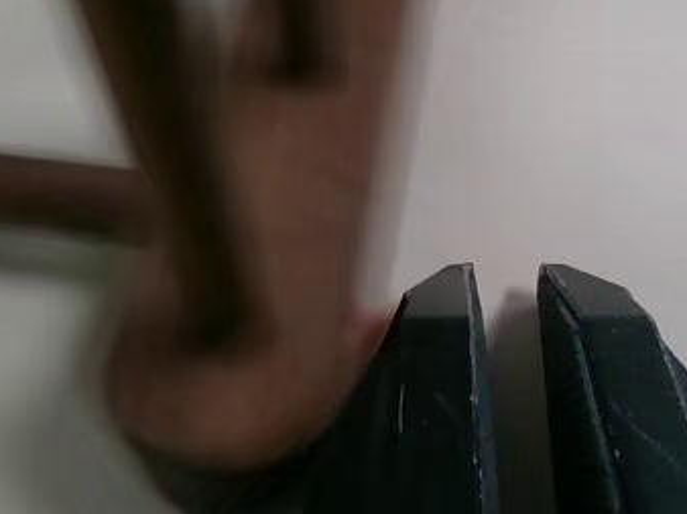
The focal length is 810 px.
How far into the scene is the point at [620, 476], counting from the camera?
6.1 centimetres
If you measured from the camera, would the point at [399, 291] or the point at [200, 389] be closer?
the point at [200, 389]
Estimate, in the real 3D scene, the distance from the point at [200, 389] to the point at [364, 391].
1.7 centimetres
